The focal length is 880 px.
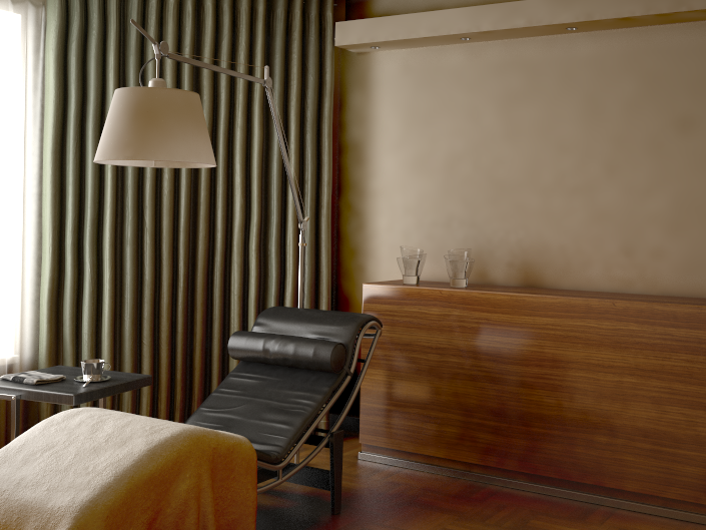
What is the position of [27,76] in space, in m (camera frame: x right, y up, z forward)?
(-1.66, 0.96, 4.48)

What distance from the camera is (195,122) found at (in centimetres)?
323

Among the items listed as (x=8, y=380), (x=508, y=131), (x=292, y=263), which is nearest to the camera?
(x=8, y=380)

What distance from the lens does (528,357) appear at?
4.04 m

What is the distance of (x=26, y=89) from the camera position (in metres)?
4.48

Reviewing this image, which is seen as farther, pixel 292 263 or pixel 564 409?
pixel 292 263

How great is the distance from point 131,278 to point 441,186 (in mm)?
1699

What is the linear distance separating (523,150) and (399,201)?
2.52ft

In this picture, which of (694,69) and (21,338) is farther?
(21,338)

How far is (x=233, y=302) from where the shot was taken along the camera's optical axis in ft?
15.9

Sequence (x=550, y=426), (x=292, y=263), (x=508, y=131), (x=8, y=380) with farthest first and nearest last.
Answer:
(x=292, y=263) → (x=508, y=131) → (x=550, y=426) → (x=8, y=380)

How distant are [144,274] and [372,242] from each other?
4.11ft

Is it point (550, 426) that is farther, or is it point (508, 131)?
point (508, 131)

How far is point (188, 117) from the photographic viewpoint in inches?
126

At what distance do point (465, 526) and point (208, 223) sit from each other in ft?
6.96

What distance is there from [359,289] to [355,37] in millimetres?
1398

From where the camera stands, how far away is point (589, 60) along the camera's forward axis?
4.28 m

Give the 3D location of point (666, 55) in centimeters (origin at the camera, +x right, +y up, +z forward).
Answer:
(147, 98, 408)

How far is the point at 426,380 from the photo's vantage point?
14.2ft

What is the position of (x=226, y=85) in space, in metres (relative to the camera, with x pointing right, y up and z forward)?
(-0.68, 0.96, 4.71)

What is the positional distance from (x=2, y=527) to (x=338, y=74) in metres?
3.16

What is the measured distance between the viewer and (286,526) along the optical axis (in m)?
3.56

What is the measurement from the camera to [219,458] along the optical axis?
307 centimetres
